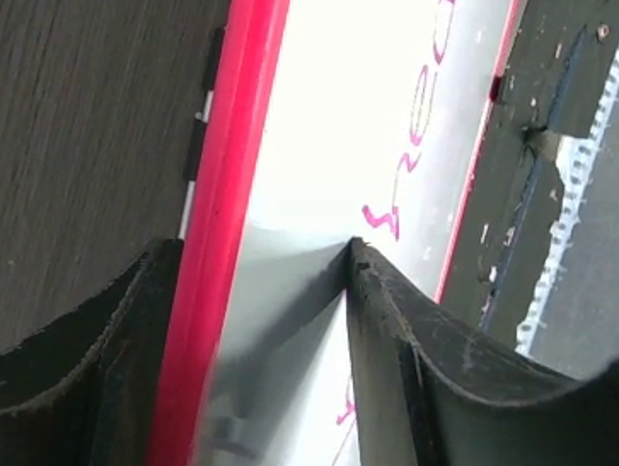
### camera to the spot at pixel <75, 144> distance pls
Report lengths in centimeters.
That's 25.2 cm.

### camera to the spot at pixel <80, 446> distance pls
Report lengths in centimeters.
That's 6.6 cm.

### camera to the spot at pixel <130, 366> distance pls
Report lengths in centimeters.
That's 8.6 cm.

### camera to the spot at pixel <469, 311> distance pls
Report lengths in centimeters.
That's 44.2 cm.

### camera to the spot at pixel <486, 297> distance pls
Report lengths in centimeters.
That's 44.9 cm.

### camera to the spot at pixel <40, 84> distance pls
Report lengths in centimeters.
That's 23.7 cm.

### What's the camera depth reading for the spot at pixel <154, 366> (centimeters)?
Looks like 10.0 cm.

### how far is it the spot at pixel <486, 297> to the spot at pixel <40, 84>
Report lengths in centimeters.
About 31.6 cm.

